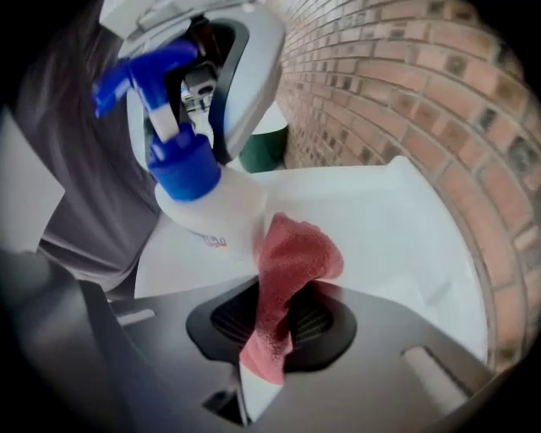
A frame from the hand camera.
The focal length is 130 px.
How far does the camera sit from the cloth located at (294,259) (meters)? Looks like 0.082 meters.
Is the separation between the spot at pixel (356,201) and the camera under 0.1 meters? no
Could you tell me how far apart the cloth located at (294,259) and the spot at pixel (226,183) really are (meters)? Estimated: 0.063 meters.
